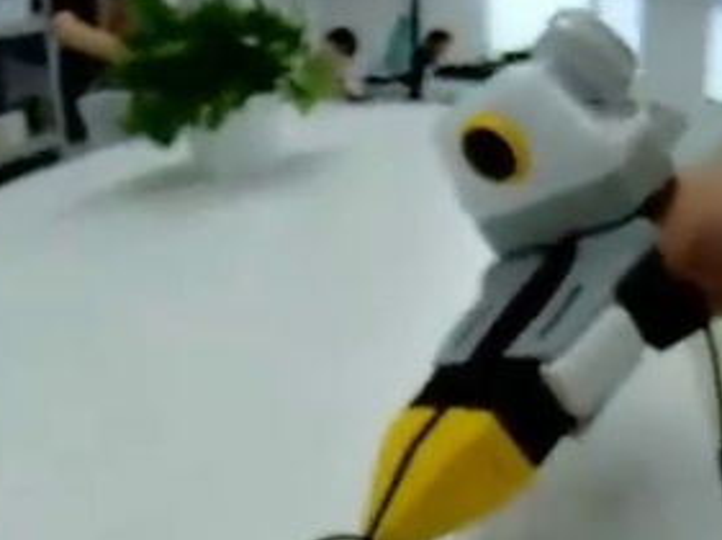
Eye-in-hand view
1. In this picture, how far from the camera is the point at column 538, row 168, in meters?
0.182 m
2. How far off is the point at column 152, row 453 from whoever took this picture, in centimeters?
26.0 cm
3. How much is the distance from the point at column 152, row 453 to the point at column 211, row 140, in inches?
24.4 in
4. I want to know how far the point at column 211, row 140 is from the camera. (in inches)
31.2 in
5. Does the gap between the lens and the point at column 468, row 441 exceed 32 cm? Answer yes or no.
No
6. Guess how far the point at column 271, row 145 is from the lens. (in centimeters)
85.1 cm
